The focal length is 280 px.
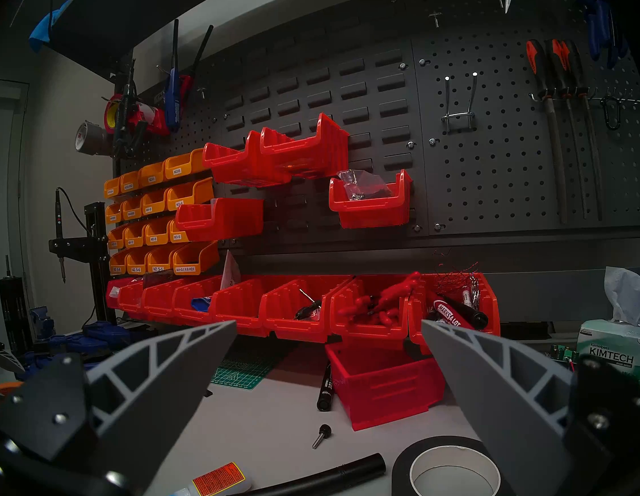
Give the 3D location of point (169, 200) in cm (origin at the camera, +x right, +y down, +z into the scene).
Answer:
(-35.9, -11.3, 63.8)

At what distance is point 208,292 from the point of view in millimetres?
572

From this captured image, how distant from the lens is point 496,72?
0.412 metres

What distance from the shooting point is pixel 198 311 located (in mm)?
512

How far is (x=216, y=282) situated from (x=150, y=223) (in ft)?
0.927

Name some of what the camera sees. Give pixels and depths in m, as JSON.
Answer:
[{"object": "pegboard", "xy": [501, 159], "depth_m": 0.425}]

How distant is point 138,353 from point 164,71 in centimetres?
113.2

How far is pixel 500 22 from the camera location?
394mm

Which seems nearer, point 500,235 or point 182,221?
point 500,235

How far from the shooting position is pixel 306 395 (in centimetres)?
40.5

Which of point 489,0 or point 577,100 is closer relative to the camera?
point 577,100

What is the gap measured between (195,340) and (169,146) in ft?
2.698

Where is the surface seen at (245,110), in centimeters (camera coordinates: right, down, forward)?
(-17.4, -31.9, 62.4)

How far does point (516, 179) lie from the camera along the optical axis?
418mm

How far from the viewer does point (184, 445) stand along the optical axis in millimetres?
298

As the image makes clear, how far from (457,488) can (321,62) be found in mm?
702

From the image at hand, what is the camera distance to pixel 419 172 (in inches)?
19.03

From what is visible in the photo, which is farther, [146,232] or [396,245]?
[146,232]
